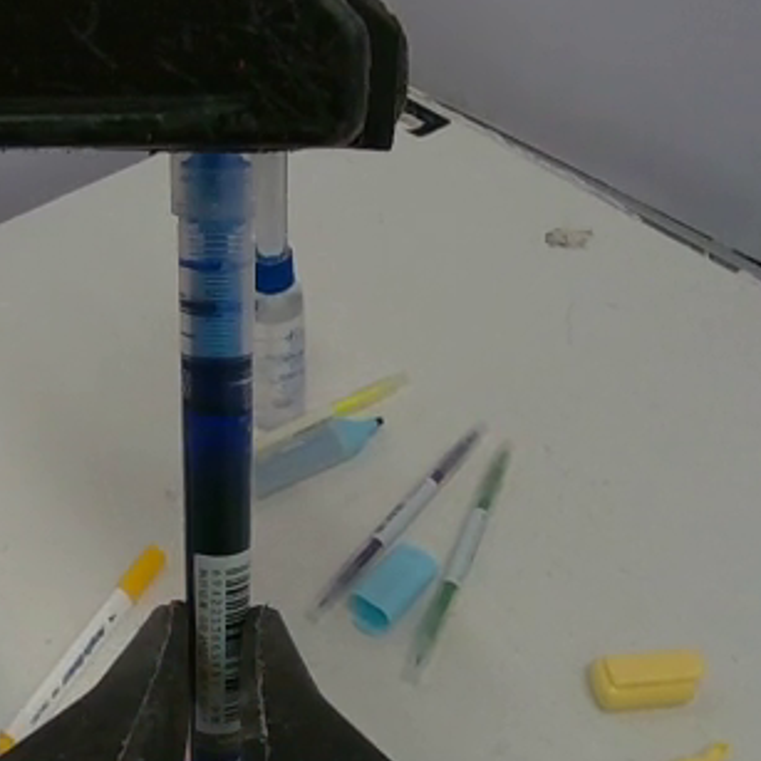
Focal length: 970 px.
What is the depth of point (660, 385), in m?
0.543
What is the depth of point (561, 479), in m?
0.504
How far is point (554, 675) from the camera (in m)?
0.433
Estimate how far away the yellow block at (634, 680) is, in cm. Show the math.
True span: about 4.6 cm
Edge pixels: (591, 684), (702, 676)
Span in the image = sqrt((702 - 591)^2 + (684 - 676)^2) = 111 px
Depth = focal length * true span / span in the image = 970 * 4.6 / 111 = 40.2 cm
